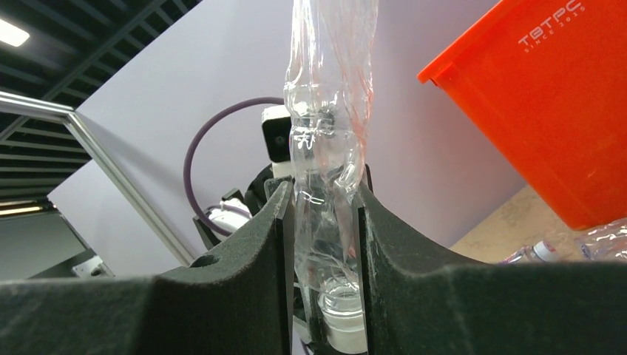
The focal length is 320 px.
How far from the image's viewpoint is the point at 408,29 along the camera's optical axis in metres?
0.812

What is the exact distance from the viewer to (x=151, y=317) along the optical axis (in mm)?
38

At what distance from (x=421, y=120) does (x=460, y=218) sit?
0.916ft

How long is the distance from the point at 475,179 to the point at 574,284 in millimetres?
892

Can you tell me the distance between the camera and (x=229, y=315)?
59mm

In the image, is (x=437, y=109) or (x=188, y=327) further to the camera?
(x=437, y=109)

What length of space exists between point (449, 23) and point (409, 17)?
0.336ft

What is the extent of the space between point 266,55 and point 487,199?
0.673 metres

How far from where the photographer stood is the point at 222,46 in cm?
78.1

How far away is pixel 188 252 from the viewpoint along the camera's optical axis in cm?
81.5

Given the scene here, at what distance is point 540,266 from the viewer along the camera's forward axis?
0.037 meters

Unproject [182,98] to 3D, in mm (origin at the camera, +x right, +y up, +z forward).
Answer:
(-342, 208, 799)

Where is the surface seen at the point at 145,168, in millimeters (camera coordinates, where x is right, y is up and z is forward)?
(-449, 34, 822)

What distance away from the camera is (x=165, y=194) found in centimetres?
82.3

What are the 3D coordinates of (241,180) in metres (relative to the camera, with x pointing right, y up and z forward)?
(-0.199, 0.003, 0.817)

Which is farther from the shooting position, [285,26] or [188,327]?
[285,26]

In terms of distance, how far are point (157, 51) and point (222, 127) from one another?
0.805 feet

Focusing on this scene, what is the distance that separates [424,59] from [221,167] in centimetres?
59.0

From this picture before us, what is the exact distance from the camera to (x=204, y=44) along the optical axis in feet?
2.571

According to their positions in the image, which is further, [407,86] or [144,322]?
[407,86]

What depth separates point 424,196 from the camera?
2.802 feet
